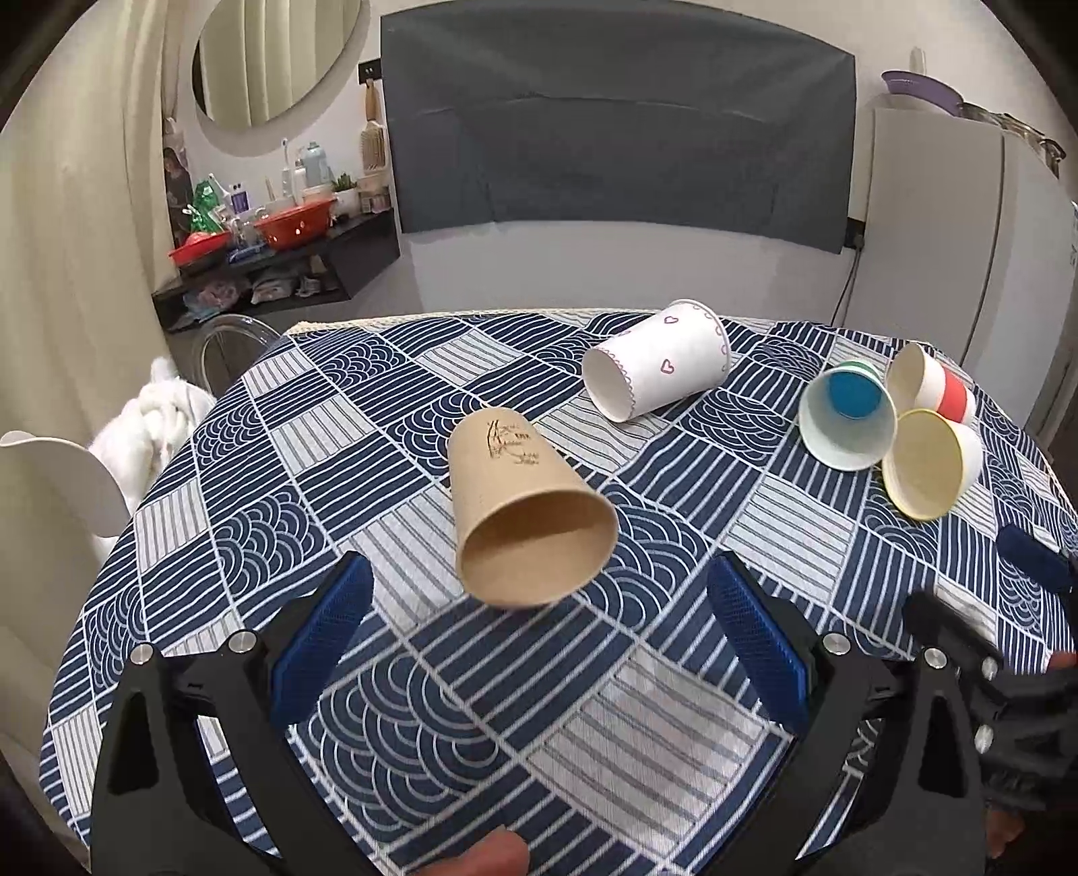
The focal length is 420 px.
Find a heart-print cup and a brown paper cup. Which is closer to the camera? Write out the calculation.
Heart-print cup: at (675, 354), depth ≈ 25.6 cm
Brown paper cup: at (537, 534), depth ≈ 21.0 cm
Comparison: 21.0 < 25.6
Answer: brown paper cup
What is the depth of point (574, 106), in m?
0.689
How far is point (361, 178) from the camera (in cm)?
78.7
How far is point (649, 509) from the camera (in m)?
0.226
